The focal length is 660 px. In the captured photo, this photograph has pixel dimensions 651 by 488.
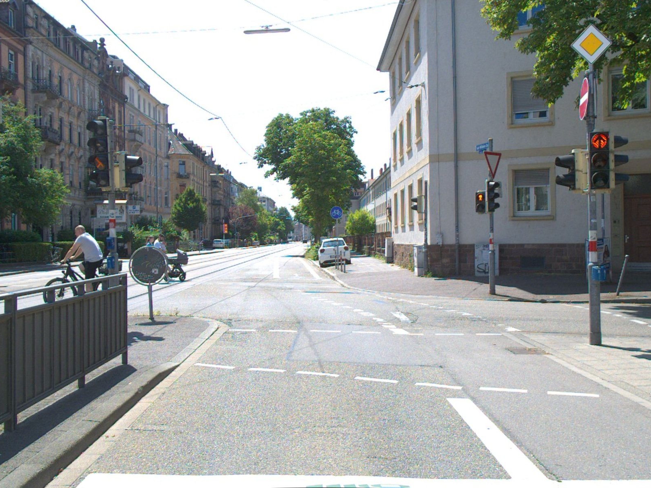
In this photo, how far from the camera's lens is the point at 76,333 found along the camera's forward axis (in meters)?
5.96

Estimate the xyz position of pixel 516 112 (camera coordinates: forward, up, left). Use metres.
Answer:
(22.42, 4.29, -6.52)

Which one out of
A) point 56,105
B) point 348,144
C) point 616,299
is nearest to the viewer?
point 616,299

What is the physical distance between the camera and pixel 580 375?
7736 mm

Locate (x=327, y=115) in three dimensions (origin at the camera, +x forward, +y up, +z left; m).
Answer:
(63.72, 11.92, -0.23)

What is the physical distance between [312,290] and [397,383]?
41.8ft

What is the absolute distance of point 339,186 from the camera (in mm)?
52531

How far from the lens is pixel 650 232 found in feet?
70.1

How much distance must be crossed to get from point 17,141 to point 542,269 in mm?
29161

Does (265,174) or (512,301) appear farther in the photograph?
(265,174)

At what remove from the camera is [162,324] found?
1131cm

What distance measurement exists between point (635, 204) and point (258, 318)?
48.6ft

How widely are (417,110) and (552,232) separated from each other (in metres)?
7.31

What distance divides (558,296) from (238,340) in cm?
1012

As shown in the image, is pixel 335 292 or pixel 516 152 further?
pixel 516 152

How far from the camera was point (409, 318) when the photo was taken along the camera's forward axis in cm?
1306

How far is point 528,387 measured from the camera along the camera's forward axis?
7050 millimetres

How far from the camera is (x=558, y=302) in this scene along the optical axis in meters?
16.1

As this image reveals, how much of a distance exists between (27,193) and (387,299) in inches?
1091

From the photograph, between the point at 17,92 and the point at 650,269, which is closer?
the point at 650,269

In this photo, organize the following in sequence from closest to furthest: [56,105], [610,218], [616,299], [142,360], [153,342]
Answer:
[142,360]
[153,342]
[616,299]
[610,218]
[56,105]

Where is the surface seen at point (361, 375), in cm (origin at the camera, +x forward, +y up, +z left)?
(761, -145, -41)

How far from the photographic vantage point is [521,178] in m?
22.4
